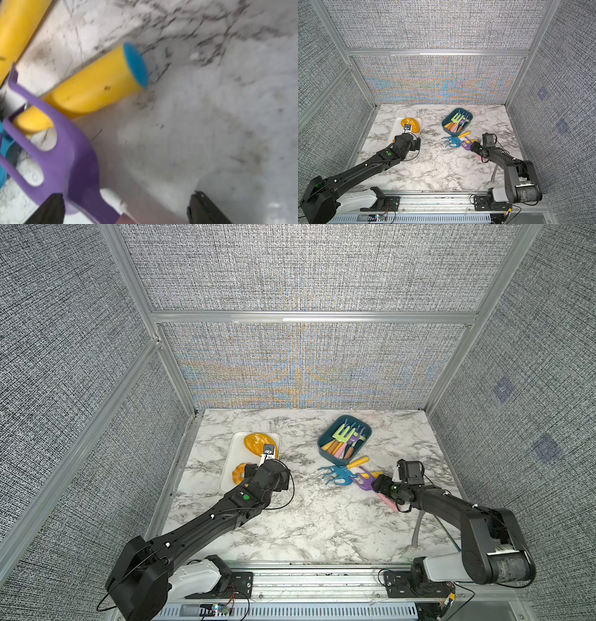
the rake at pixel <68, 158> sideways distance from gripper: left: 0.033 m
camera range to the rake at pixel <68, 158>: 0.100 m
